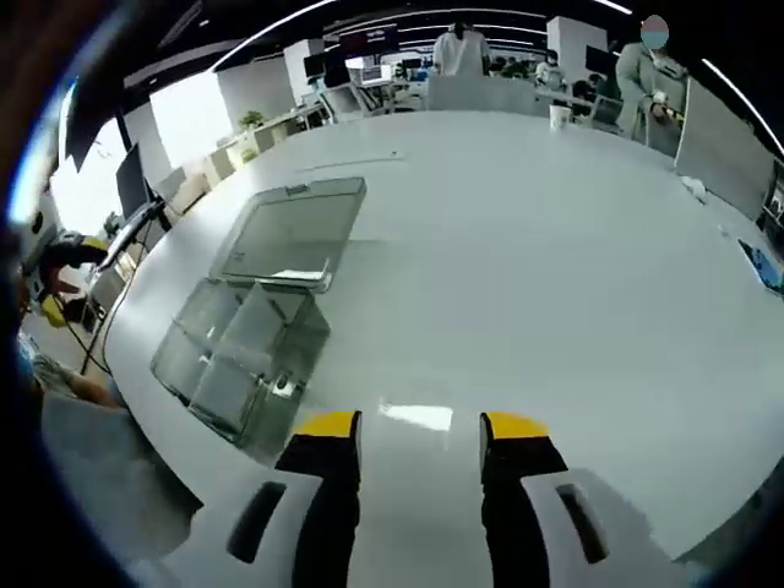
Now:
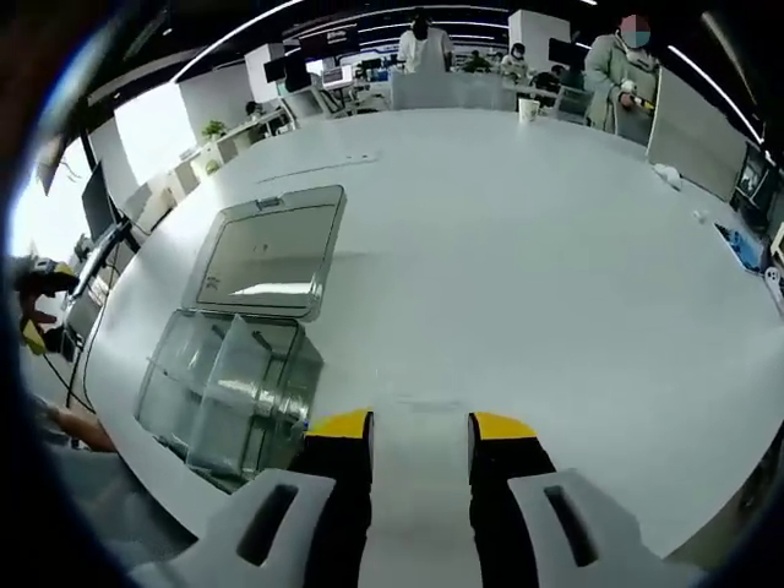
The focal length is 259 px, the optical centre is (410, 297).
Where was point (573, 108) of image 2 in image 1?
[608, 118]
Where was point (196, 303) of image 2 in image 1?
[222, 273]
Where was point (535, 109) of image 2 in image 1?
[566, 116]
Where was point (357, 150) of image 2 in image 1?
[388, 147]
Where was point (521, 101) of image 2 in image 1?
[552, 107]
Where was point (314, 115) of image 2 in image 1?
[352, 112]
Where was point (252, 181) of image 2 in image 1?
[286, 171]
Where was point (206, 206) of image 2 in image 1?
[239, 191]
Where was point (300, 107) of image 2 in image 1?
[339, 102]
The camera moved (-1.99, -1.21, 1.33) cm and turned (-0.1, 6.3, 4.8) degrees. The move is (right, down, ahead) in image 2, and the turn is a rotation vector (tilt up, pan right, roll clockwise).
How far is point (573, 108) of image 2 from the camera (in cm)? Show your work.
Same point in image 1: (608, 118)
Lens distortion: too large to triangulate
Estimated depth ≈ 172.5 cm
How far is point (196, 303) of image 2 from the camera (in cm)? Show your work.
Same point in image 1: (222, 273)
Lens distortion: too large to triangulate
Estimated depth ≈ 18.4 cm
